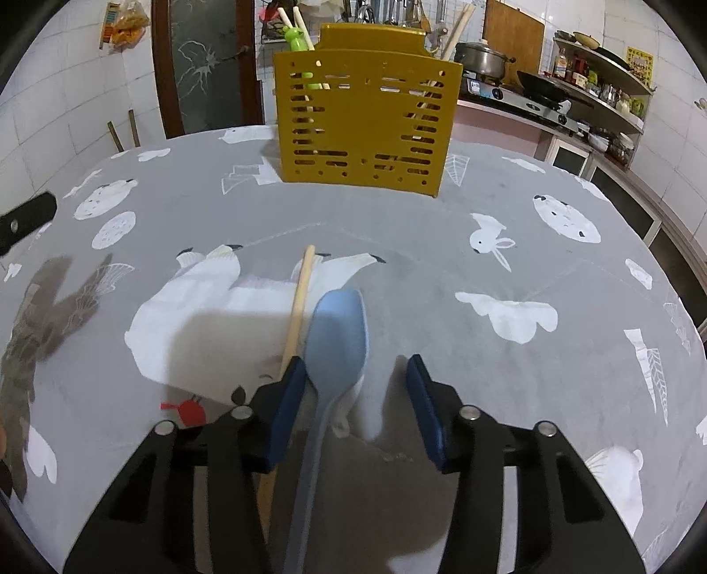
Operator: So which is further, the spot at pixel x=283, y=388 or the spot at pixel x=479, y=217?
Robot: Farther: the spot at pixel x=479, y=217
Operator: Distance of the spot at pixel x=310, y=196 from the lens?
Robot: The camera is 22.1 centimetres from the spot at pixel x=310, y=196.
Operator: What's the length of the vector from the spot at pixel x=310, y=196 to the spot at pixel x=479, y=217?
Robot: Roughly 14.8 centimetres.
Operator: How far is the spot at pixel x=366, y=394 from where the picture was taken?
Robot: 11.7 centimetres from the camera.
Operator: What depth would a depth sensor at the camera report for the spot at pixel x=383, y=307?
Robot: It's about 14.9 centimetres away.
